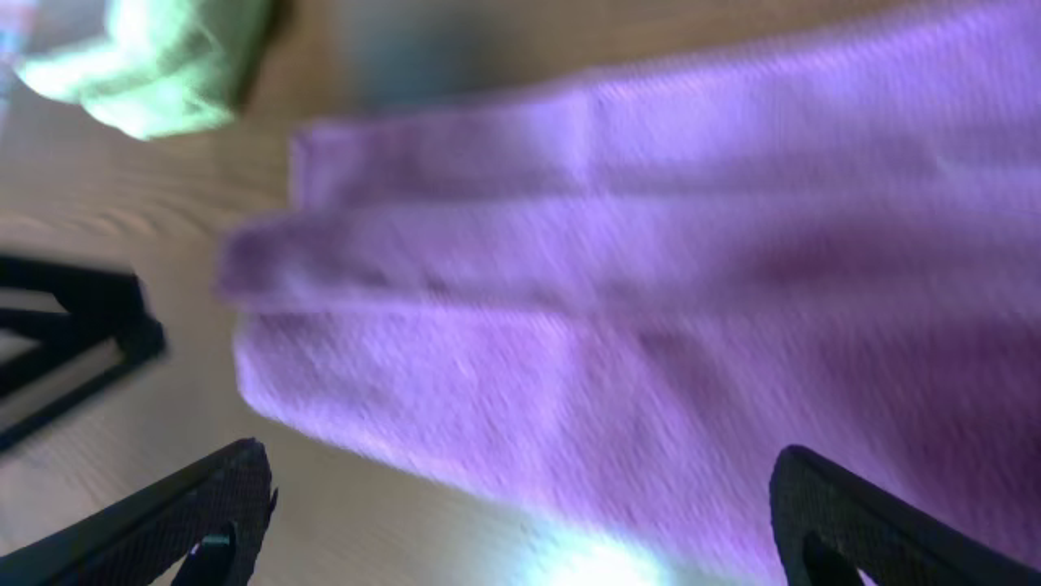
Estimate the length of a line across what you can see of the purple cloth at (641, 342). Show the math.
Actual size ≈ 15.2 cm
Opposite edges: (625, 67), (654, 543)
Size in the image = √((654 - 625)² + (543 - 67)²) = 477 px
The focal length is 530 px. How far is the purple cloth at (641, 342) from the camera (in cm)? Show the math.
Depth = focal length · actual size / size in the image = 530 · 15.2 / 477 = 16.9 cm
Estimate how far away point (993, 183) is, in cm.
12.4
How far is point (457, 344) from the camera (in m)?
0.193
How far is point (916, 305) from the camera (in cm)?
12.7
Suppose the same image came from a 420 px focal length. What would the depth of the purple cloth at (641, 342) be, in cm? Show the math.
Depth = focal length · actual size / size in the image = 420 · 15.2 / 477 = 13.4 cm
